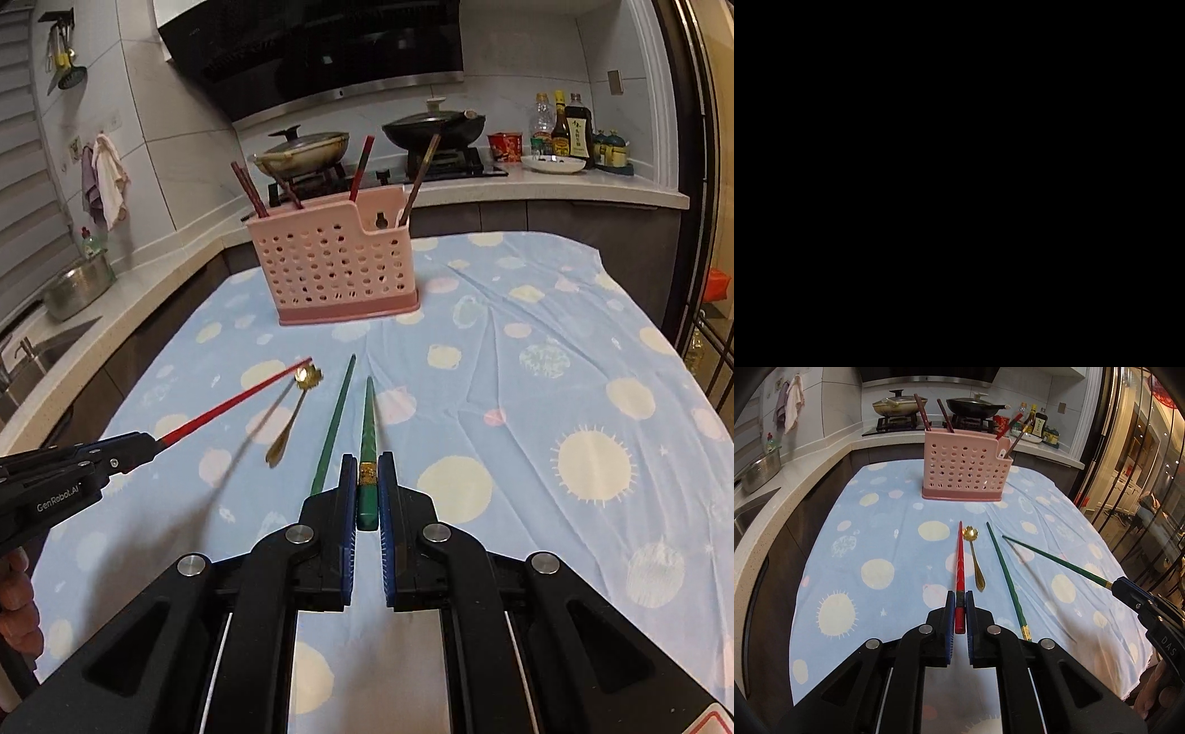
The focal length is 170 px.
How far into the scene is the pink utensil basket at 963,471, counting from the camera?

~32 cm

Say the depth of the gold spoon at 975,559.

~26 cm

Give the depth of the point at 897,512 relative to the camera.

~31 cm

